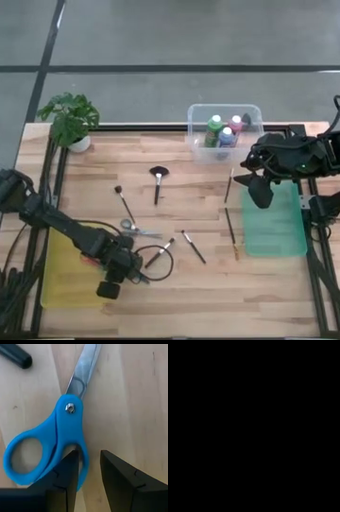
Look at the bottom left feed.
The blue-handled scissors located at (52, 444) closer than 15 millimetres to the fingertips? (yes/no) no
